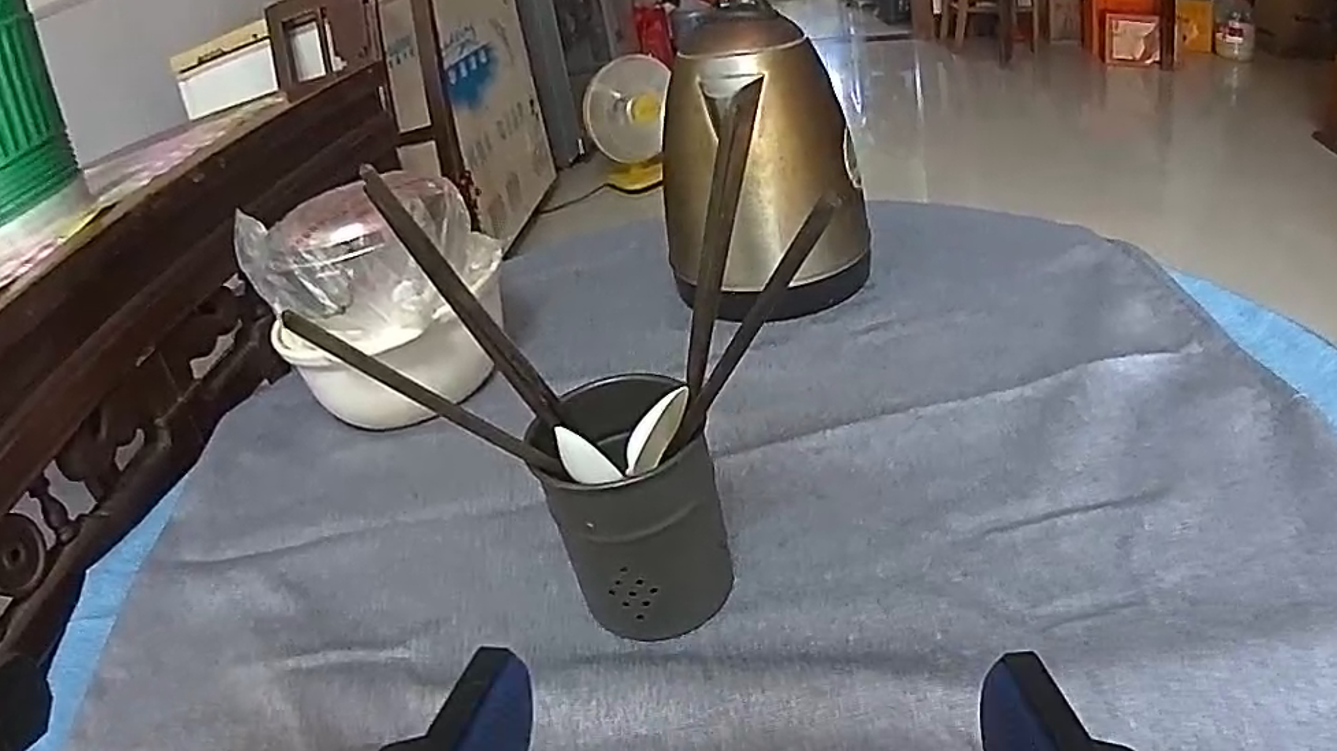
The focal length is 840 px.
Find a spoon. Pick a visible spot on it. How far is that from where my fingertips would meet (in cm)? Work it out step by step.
Where the fingertips would meet: at (750, 668), depth ≈ 12.9 cm
Spoon: at (654, 432), depth ≈ 31.2 cm
Forward = object depth - fingertip depth = 31.2 - 12.9 = 18.3 cm
Right of the fingertips ≈ -3.4 cm
Down from the fingertips ≈ -3.8 cm
Distance = sqrt(forward^2 + right^2 + down^2) = sqrt(18.3^2 + (-3.4)^2 + (-3.8)^2) = 19.0 cm
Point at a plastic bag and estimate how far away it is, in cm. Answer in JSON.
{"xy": [335, 267], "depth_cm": 48.3}
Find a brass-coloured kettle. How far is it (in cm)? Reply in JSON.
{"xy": [799, 142], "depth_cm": 54.5}
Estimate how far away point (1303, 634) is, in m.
0.316
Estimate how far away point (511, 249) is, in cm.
236.0
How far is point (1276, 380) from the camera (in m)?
0.439
